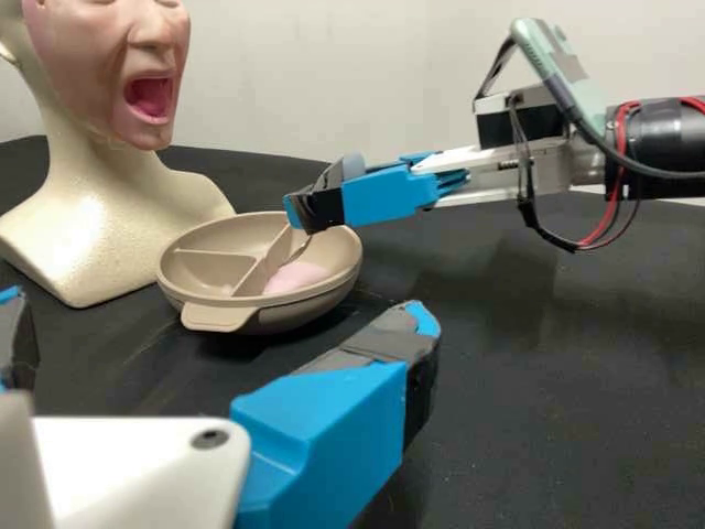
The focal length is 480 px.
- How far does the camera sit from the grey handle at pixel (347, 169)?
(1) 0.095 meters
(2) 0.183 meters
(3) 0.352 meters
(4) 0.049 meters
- (3) 0.352 meters
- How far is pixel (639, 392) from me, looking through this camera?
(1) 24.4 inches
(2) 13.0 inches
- (2) 13.0 inches
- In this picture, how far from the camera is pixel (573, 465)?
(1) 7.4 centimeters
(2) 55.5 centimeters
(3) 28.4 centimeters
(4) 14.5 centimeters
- (3) 28.4 centimeters
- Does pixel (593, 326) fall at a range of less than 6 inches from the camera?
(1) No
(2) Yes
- (1) No
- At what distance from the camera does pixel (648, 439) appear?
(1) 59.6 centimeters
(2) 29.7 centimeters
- (2) 29.7 centimeters
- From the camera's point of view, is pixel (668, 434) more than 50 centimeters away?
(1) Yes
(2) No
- (2) No
